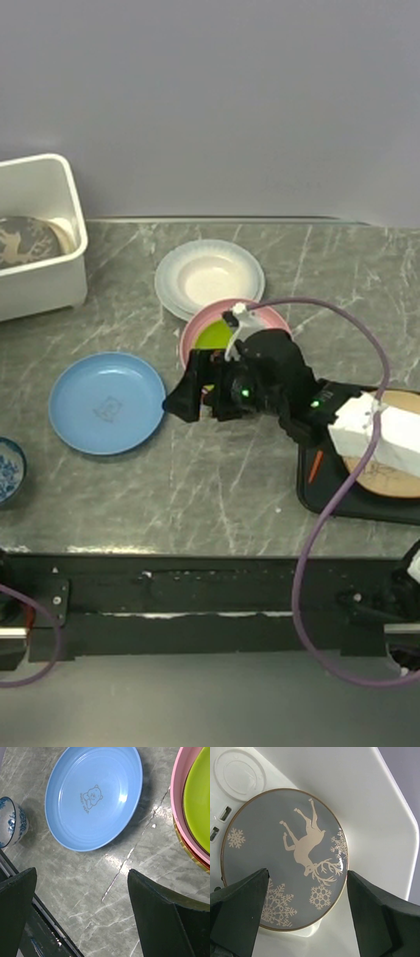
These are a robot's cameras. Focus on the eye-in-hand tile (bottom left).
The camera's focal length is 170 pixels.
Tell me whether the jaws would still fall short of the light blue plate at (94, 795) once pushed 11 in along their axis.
Nope
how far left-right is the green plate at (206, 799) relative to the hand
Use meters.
Right by 0.123 m
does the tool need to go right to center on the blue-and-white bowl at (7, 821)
Nope
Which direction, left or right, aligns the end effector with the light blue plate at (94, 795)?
Right
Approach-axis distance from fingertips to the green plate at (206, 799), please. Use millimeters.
67 mm
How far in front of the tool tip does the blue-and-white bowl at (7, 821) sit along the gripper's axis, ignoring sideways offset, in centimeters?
26.2 cm
